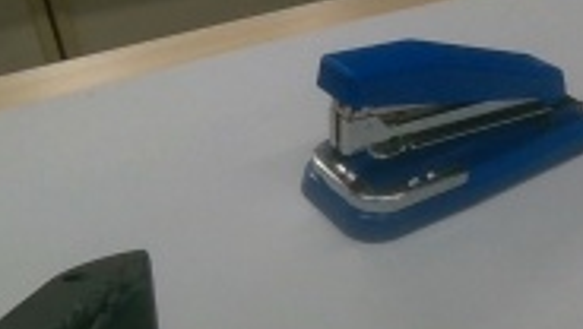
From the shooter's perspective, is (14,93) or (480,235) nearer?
(480,235)

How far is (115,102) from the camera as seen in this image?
0.37 meters

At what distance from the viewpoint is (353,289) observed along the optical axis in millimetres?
234

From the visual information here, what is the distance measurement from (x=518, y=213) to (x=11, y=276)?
0.622 ft

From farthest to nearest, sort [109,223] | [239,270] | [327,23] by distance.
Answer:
[327,23] > [109,223] > [239,270]

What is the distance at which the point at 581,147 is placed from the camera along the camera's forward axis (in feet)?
0.97

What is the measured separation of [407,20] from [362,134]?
0.21 meters

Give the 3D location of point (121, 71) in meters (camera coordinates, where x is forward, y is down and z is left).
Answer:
(0.464, -0.058, 0.105)

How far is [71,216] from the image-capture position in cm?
28.8

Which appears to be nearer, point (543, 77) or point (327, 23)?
point (543, 77)

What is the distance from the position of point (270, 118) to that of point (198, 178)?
2.31 inches

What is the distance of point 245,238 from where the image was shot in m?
0.26

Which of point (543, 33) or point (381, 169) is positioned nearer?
point (381, 169)

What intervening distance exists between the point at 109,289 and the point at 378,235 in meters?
0.18

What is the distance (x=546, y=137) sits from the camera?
29.0 cm

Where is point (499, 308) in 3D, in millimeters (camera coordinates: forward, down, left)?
(219, 48, -69)

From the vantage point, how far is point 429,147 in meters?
0.27

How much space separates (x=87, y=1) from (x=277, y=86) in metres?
1.20

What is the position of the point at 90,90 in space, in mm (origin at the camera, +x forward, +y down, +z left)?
(385, -38, 104)

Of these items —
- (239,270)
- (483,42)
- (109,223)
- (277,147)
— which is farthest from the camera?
(483,42)

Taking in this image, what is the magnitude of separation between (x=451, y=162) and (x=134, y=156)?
14.4cm

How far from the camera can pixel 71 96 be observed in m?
0.38

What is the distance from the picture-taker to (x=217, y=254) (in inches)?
10.17
